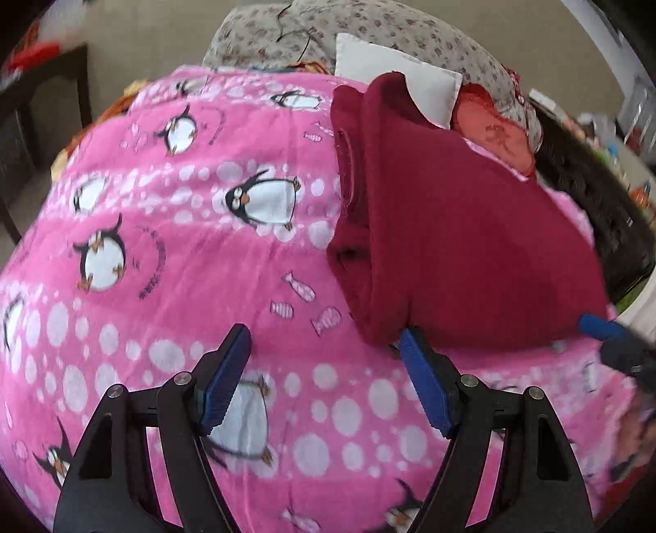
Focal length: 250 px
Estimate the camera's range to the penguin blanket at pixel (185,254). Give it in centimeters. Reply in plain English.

I'd estimate 13.4 cm.

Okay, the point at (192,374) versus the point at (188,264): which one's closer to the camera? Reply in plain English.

That would be the point at (192,374).

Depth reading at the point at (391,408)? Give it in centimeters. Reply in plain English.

Maybe 12.8 cm.

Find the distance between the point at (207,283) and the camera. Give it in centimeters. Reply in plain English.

13.1 cm, roughly.

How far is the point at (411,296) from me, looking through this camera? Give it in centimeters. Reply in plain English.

Depth: 12.5 cm.

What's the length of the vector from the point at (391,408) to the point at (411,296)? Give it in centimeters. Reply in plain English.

They're about 6.8 cm apart.

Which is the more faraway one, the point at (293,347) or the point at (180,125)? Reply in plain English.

The point at (180,125) is further away.

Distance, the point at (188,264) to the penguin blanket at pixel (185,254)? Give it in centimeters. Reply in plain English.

About 0.7 cm, straight-line.

